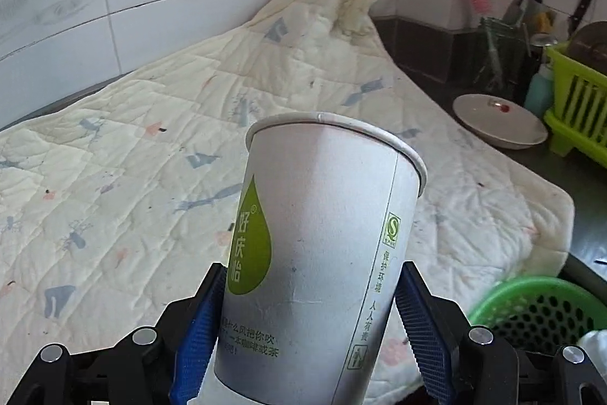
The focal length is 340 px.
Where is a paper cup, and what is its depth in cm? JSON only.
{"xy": [333, 188], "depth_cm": 9.1}
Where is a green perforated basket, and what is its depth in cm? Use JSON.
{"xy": [543, 314], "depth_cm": 35.0}
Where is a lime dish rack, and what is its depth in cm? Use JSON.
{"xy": [598, 101], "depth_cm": 38.1}
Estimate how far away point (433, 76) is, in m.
0.734
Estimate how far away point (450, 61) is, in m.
0.678
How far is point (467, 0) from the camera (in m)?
0.631
